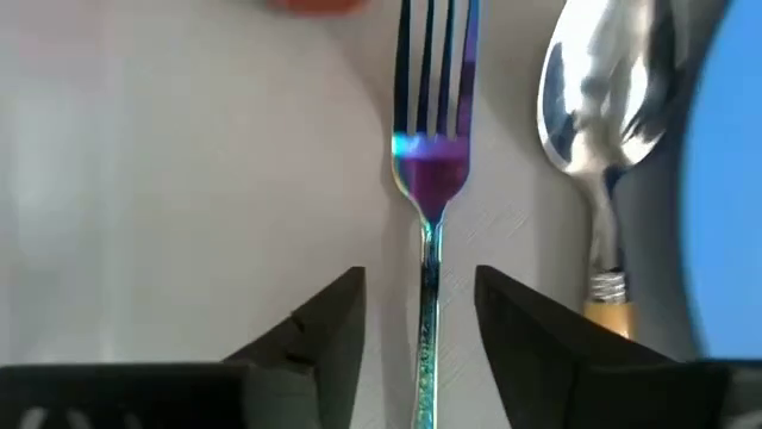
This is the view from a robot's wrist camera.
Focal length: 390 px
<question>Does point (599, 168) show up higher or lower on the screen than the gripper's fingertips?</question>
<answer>Point (599, 168) is higher in the picture.</answer>
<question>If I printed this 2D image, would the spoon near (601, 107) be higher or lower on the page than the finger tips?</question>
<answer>In the 2D image, the spoon near (601, 107) appears higher than the finger tips.</answer>
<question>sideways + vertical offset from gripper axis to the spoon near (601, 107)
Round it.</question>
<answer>It's 5cm to the right and 5cm up in the gripper's frame.</answer>
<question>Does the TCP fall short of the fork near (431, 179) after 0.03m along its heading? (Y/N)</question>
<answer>N</answer>
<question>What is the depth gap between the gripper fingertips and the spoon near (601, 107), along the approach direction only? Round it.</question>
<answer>About 2cm along the axis.</answer>
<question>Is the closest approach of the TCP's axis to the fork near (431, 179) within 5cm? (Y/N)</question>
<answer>Y</answer>
